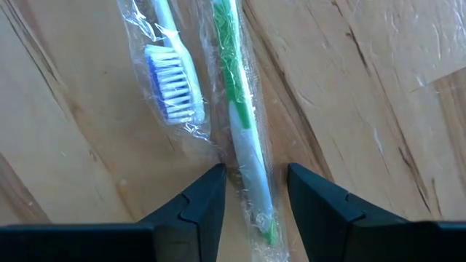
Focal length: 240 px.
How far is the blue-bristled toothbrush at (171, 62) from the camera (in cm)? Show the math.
Real size ≈ 1.5 cm
Edge pixels: (149, 68), (191, 58)
Size in pixels = √((191 - 149)² + (68 - 58)²) = 43 px
Distance from the camera = focal length · real size / size in pixels = 240 · 1.5 / 43 = 8.4 cm
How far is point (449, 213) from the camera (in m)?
0.100
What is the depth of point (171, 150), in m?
0.091
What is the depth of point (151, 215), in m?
0.061
